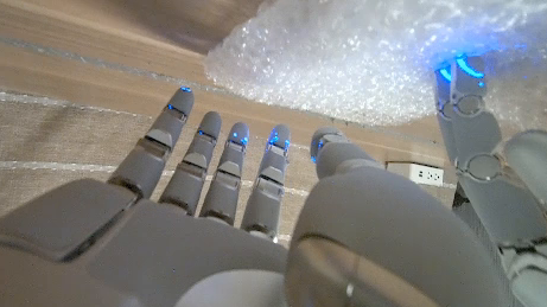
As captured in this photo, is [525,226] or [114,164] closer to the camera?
[525,226]

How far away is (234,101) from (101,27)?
17.2cm

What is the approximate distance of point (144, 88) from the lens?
305 mm

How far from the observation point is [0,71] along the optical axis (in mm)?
293

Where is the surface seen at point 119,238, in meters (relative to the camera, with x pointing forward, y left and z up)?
(0.057, 0.036, -0.019)

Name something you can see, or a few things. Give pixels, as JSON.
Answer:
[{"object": "wrap", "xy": [388, 40]}]

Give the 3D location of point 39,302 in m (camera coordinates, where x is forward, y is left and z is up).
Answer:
(0.042, 0.042, -0.025)

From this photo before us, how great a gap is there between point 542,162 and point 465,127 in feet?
0.147

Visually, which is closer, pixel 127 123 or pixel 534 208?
pixel 534 208

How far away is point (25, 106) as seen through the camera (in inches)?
16.08

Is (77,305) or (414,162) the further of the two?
(414,162)

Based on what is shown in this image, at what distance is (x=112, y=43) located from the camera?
0.191 m

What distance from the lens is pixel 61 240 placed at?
5.1 centimetres

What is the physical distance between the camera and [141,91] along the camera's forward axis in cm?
32.2

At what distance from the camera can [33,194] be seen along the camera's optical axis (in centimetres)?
41.4

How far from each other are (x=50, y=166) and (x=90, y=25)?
0.393m

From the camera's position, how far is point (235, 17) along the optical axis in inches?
5.79

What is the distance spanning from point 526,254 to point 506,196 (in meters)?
0.027
